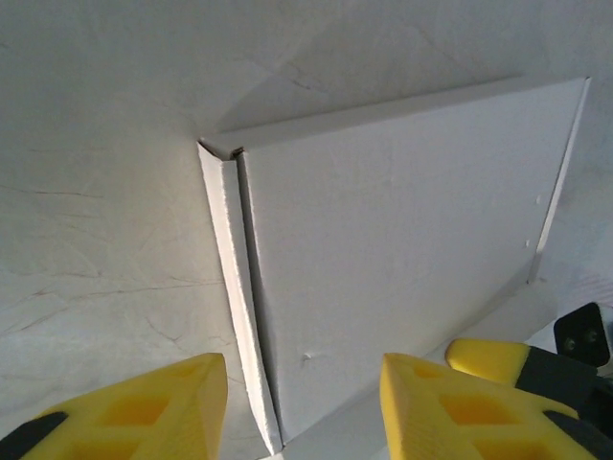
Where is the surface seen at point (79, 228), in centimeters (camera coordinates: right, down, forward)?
(-6.7, -0.1, 11.3)

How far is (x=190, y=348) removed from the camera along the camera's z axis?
150 mm

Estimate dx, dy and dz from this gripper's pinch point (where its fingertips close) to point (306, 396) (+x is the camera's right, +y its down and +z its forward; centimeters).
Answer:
(0.2, 3.5, 6.7)

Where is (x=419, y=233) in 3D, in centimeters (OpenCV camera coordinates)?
(5.1, 0.1, 16.1)

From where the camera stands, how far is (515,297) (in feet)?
0.81

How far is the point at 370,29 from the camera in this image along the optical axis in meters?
0.15

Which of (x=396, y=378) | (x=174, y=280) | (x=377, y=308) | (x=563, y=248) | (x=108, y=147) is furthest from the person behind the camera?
(x=563, y=248)

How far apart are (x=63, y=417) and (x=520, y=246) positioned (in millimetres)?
237

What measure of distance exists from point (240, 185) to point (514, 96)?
5.22 inches

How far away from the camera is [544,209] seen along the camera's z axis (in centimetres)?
22.4

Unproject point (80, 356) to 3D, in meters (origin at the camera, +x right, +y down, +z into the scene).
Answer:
(-0.074, 0.042, 0.126)

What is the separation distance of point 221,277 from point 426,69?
129mm

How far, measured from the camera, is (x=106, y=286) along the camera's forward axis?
123 millimetres

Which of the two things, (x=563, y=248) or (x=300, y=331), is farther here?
(x=563, y=248)

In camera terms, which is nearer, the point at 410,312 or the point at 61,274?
the point at 61,274

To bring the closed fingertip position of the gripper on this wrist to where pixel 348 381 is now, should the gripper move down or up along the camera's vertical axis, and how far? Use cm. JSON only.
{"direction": "down", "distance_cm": 3.4}

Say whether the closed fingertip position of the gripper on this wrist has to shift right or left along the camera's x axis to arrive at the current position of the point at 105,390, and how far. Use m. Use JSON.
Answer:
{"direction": "left", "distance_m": 0.038}

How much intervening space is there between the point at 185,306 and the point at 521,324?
0.690ft

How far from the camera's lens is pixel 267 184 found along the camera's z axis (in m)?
0.11

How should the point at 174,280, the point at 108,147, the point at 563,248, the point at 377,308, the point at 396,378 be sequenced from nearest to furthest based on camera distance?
1. the point at 396,378
2. the point at 108,147
3. the point at 174,280
4. the point at 377,308
5. the point at 563,248

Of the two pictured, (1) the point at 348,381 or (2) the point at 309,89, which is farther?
(1) the point at 348,381

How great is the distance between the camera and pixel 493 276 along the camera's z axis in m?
0.22

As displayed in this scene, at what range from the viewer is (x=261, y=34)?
0.12 meters

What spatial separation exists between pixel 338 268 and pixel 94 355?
0.09 meters

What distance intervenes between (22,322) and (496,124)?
0.19m

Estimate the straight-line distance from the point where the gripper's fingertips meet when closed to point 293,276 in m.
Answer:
0.04

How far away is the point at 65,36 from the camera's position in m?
0.10
